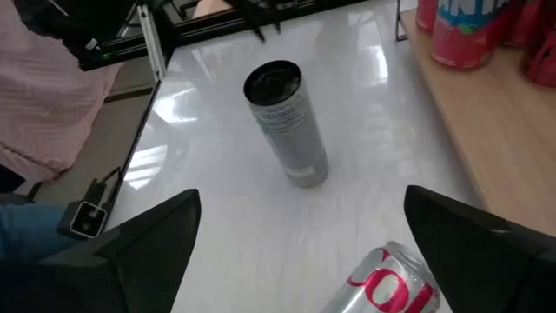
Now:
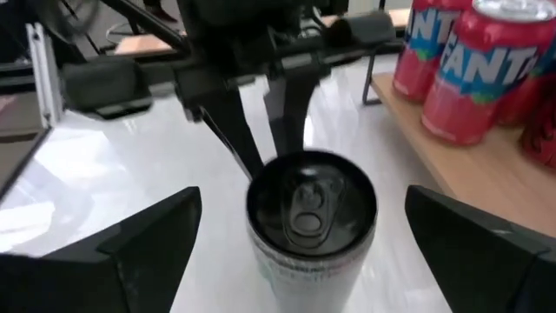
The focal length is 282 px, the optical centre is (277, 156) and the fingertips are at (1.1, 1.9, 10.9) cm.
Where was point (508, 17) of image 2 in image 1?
out of view
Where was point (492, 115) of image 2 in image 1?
[486, 40]
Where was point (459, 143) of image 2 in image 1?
[461, 69]
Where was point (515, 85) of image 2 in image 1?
[499, 12]
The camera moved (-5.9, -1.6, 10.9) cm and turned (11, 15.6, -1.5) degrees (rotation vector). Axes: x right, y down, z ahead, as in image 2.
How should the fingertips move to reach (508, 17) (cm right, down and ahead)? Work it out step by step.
In image 1: out of view, so can't triangulate
Depth ≈ 19.4 cm
Right of the camera ≈ 16.1 cm
Down from the camera ≈ -9.7 cm
Offset = (right, down, depth) - fingertips = (16.1, -9.7, 19.4) - (1.1, 1.9, 10.9) = (15.0, -11.6, 8.5) cm
Between the fingers? no
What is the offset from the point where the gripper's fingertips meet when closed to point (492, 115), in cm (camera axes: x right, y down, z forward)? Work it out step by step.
In image 1: (486, 40)
Lens distortion: small
Corrected for the turn = (486, 40) rotated by (-11, -15.6, 1.5) degrees = (380, 114)
Shift in x = 380 - 492 = -112 px
Pixels from centre = 380 - 277 = 103 px
Depth = (focal length × move right - pixels from centre × move ahead) / shift = (282 × (-5.9) - 103 × 10.9) / (-112) = (-1663.8 - 1122.7) / (-112) = -2786.5 / (-112) = 24.9 cm
Right of the camera ≈ 19.2 cm
Down from the camera ≈ -3.7 cm
Offset = (right, down, depth) - fingertips = (19.2, -3.7, 24.9) - (1.1, 1.9, 10.9) = (18.1, -5.6, 14.0) cm
Between the fingers? no
